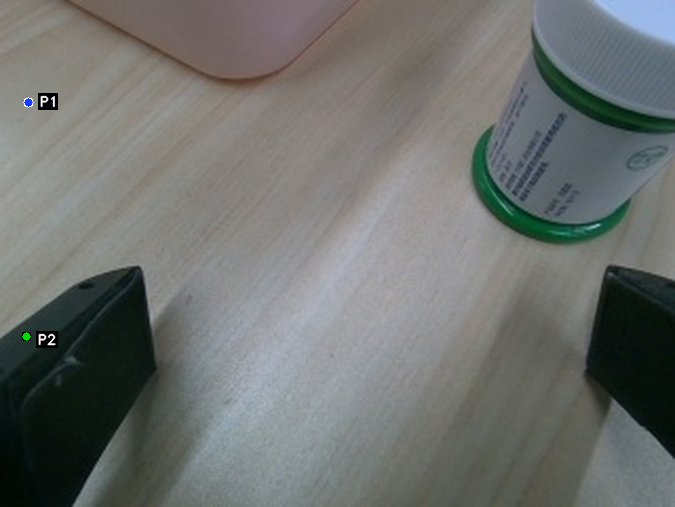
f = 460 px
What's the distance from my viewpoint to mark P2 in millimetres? The camera's distance to mark P2 comes out to 59 mm.
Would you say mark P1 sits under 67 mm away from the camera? no
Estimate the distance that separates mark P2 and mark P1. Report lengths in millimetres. Measured point to point, mark P2 and mark P1 are 98 mm apart.
